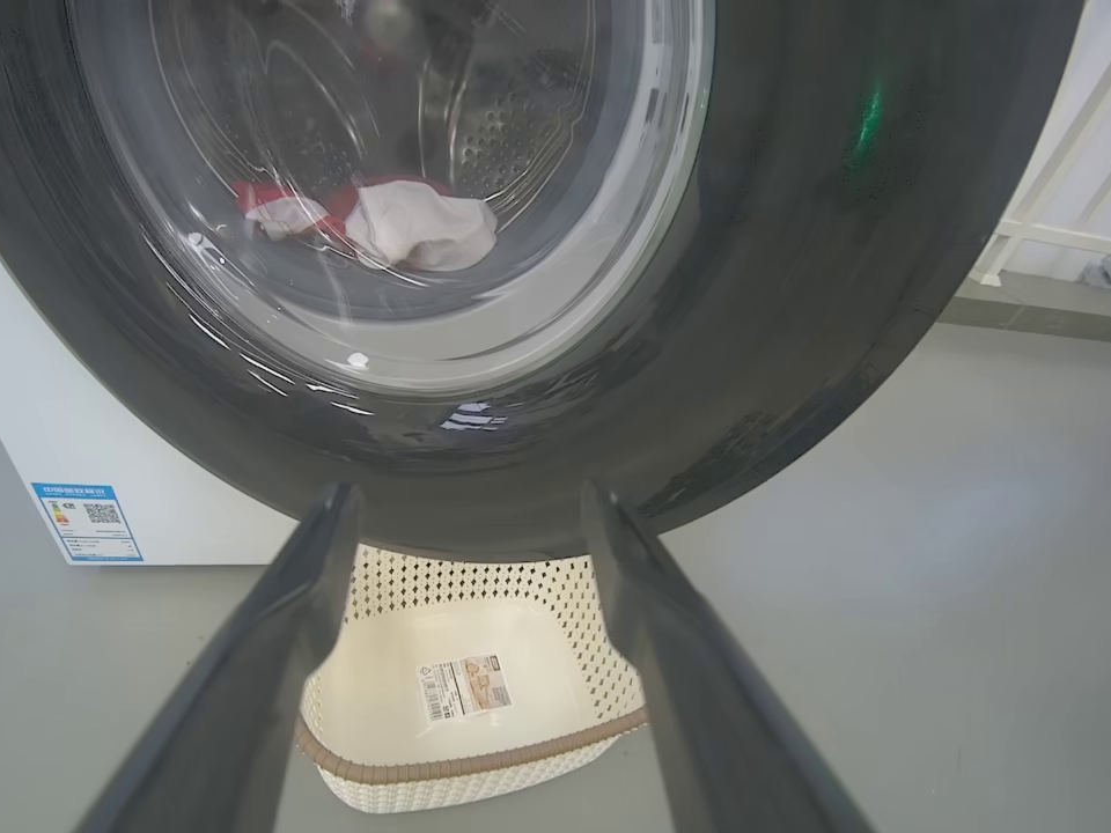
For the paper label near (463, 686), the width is 5.2 centimetres.
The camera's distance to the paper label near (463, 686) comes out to 55.0 centimetres.
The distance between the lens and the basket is 58.8 centimetres.
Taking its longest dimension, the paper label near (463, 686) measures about 8.2 centimetres.
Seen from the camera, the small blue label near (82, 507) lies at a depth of 51.2 centimetres.
